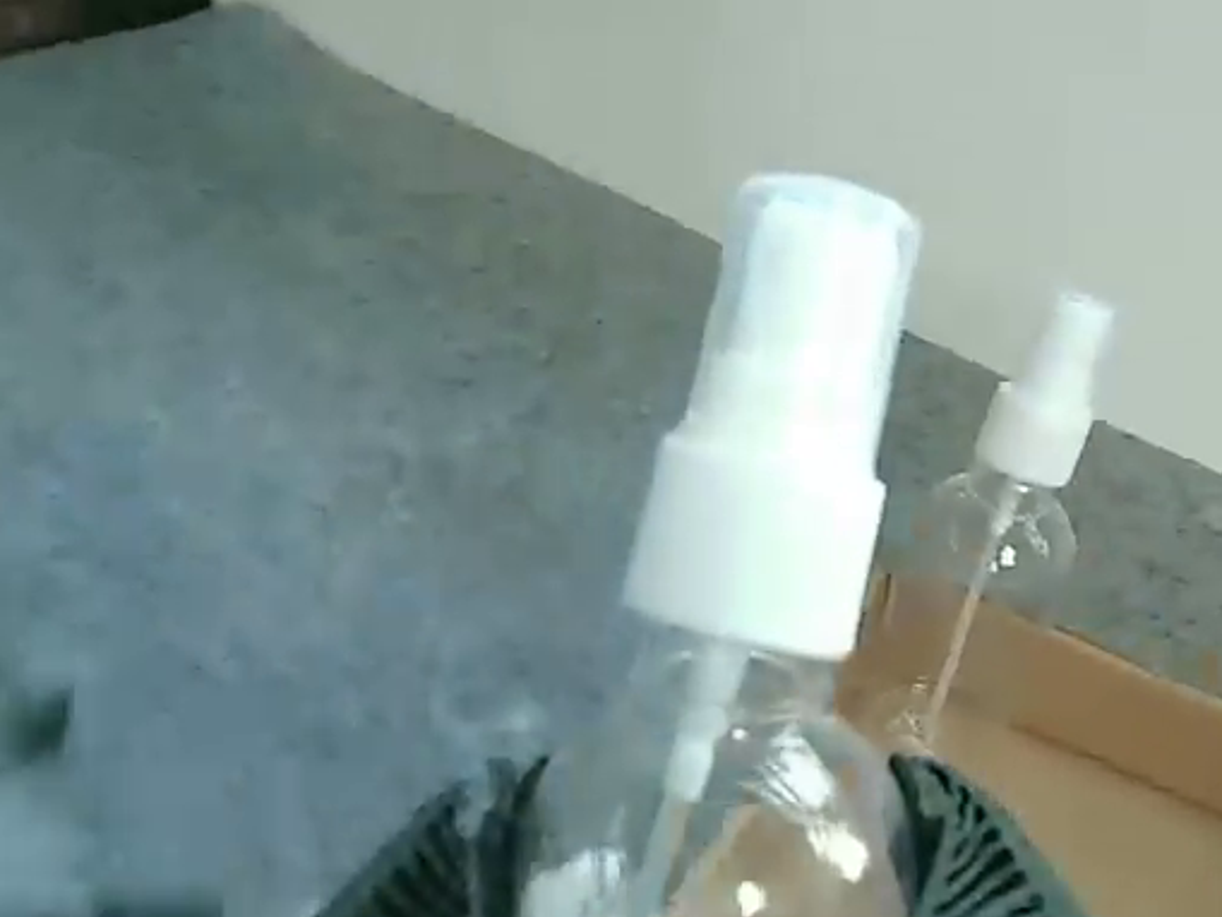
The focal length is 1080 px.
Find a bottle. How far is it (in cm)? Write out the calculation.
Pixel: (992, 536)
Endpoints: (928, 495), (1074, 557)
Apparent size = √((1074 − 928)² + (557 − 495)²) = 159 px
True size ≈ 3.9 cm
Depth = focal length × true size ÷ apparent size = 1080 × 3.9 ÷ 159 = 26.5 cm
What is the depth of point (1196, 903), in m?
0.29
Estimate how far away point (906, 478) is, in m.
0.40
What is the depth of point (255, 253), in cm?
45.8
